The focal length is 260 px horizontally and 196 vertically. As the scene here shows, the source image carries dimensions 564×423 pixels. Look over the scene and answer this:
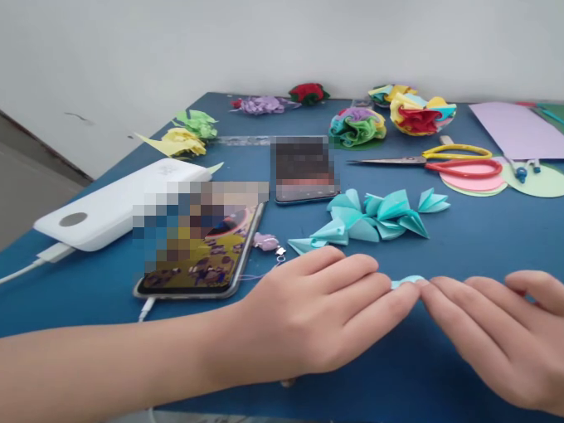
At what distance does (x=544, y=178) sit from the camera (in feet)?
0.863

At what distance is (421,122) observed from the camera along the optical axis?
1.072 feet

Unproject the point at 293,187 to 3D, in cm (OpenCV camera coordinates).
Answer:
(1.5, -3.7, 31.3)

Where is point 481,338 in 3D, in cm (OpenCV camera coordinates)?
(9.7, 8.4, 11.4)

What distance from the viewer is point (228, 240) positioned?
27.1 centimetres

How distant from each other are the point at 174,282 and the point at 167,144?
24.0cm

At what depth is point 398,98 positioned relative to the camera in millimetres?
349

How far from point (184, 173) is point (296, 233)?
16.4cm

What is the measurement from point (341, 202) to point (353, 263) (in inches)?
5.50

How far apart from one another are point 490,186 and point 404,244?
163mm

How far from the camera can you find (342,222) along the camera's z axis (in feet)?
0.827

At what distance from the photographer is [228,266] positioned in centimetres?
25.0

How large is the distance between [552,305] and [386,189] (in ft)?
0.704

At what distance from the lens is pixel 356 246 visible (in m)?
0.250

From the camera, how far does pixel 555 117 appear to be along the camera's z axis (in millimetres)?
343

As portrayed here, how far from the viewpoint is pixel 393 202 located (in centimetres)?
24.5

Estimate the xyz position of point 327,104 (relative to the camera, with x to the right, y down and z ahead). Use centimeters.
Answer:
(9.1, -29.0, 51.5)
